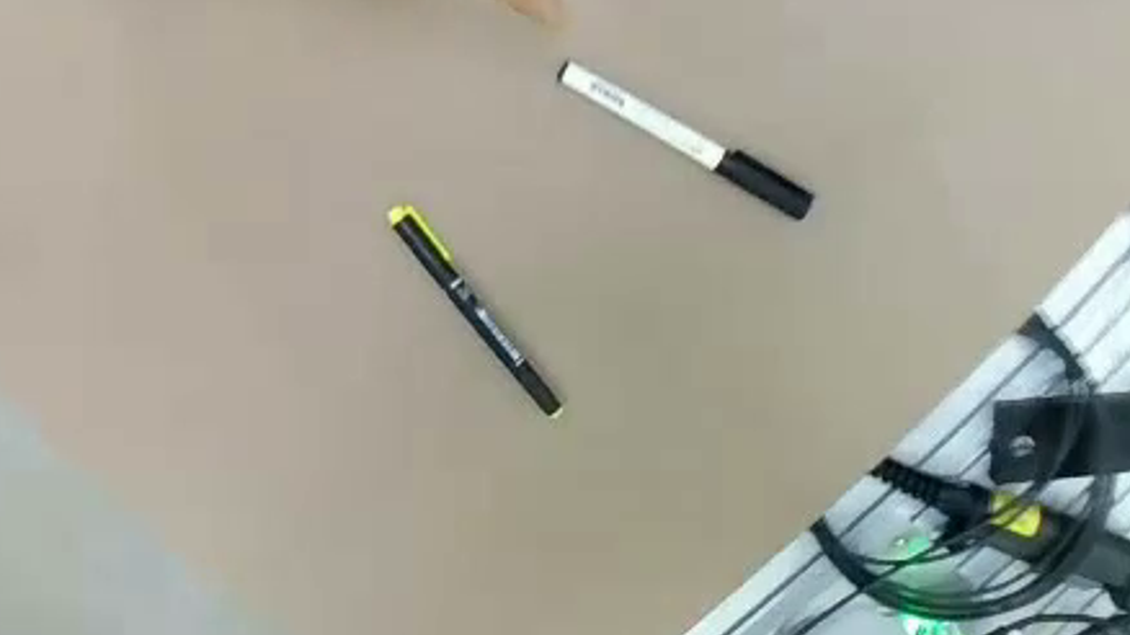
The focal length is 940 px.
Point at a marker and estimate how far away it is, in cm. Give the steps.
Location: (713, 156)
Endpoints: (564, 69), (809, 208)
Apparent size = √((809 − 564)² + (208 − 69)²) = 282 px
Actual size ≈ 13.5 cm
Depth = focal length × actual size / apparent size = 940 × 13.5 / 282 = 45.0 cm
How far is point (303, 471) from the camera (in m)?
0.507
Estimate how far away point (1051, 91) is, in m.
0.419
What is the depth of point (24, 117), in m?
0.449
